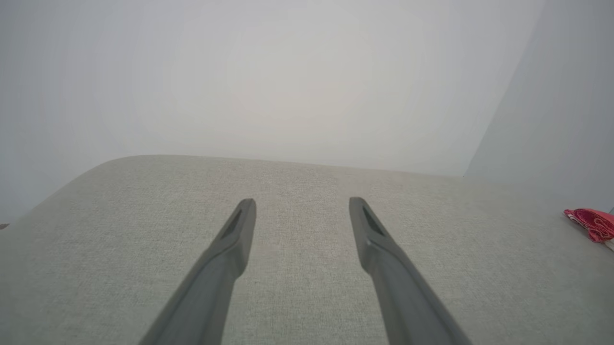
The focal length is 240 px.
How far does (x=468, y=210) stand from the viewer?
0.39m

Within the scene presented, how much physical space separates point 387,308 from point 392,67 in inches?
26.26

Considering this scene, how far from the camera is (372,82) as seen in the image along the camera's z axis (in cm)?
62.2

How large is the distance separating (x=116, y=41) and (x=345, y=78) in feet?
1.82

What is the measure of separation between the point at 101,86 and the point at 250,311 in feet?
2.27

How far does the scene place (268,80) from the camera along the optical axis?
23.52 inches

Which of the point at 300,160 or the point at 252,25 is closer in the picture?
the point at 252,25

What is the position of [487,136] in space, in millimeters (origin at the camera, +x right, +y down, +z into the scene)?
(570, -148, 729)

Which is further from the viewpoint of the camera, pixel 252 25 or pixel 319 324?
pixel 252 25

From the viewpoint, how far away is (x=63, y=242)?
251mm

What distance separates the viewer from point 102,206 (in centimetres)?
30.8

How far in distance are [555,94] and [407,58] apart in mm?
474

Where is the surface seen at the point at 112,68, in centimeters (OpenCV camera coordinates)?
(-47.7, -28.2, 55.0)

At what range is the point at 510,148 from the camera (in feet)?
2.42

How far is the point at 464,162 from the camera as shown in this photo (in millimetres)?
767

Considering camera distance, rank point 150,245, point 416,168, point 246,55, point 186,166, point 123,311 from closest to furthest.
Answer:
point 123,311
point 150,245
point 186,166
point 246,55
point 416,168

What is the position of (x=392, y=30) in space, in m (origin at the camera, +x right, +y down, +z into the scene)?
(0.206, -0.374, 0.561)

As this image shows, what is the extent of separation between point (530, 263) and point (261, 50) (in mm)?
644

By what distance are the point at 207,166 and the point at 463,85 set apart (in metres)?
0.70

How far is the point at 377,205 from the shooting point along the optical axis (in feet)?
1.20

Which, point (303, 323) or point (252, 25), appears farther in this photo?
point (252, 25)

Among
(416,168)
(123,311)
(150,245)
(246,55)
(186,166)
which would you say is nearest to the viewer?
(123,311)

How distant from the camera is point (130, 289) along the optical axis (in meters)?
0.21
